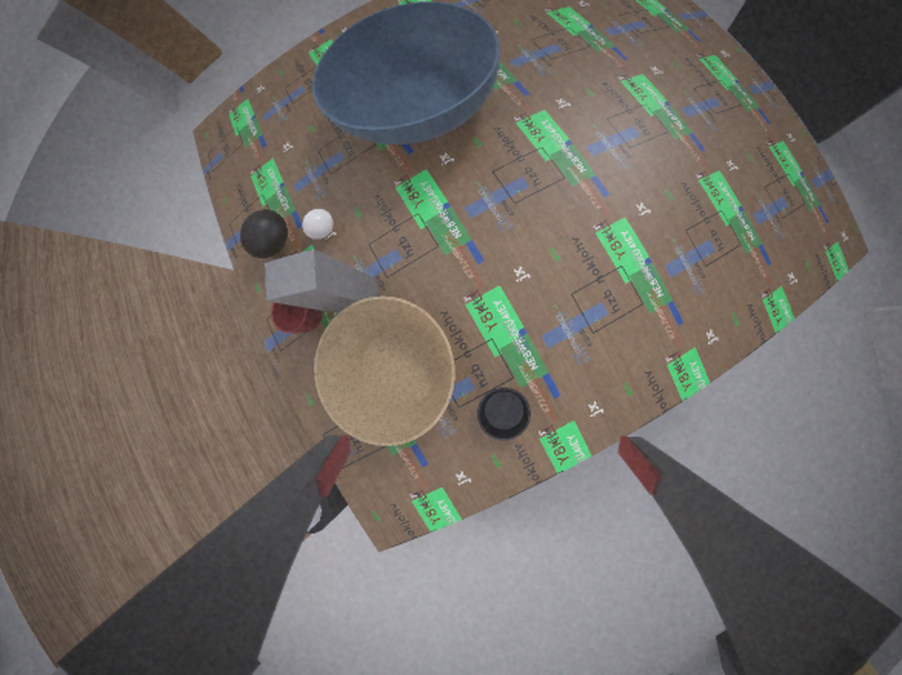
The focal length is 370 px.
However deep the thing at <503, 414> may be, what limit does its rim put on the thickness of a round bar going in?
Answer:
54 millimetres.
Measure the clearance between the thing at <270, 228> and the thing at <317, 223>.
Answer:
26 millimetres.
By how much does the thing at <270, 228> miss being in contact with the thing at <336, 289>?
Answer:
92 millimetres.
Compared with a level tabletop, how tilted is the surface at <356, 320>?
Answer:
67 deg.
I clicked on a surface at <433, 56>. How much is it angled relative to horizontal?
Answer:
45 deg.
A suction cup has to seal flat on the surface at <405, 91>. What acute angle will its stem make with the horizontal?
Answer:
90 deg.
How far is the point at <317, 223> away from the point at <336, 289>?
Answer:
143 millimetres.
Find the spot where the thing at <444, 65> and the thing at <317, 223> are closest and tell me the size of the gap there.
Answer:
102 millimetres.
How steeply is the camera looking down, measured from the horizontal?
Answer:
81 deg.
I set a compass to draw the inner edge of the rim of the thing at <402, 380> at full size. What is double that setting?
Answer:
148 millimetres.
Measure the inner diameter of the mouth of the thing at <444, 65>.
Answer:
219 millimetres.
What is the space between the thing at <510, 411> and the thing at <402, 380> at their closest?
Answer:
41 millimetres.
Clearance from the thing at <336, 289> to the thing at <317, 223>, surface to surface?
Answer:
64 millimetres.
